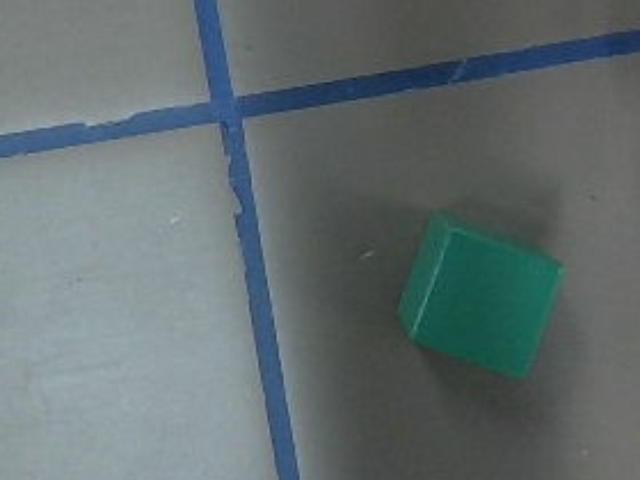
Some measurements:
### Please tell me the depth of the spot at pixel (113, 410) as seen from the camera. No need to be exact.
Roughly 49 cm.

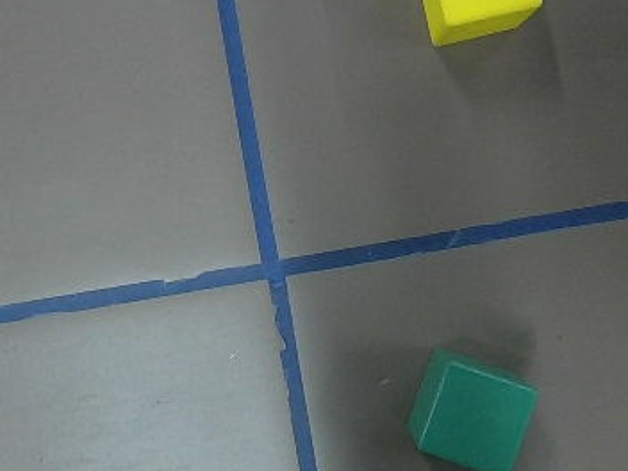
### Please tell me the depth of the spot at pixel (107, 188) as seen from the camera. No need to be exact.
Roughly 47 cm.

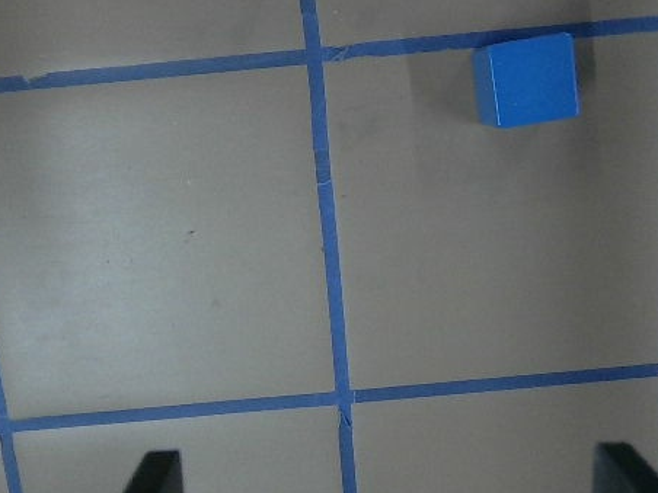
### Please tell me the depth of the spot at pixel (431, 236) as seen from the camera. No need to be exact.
Roughly 46 cm.

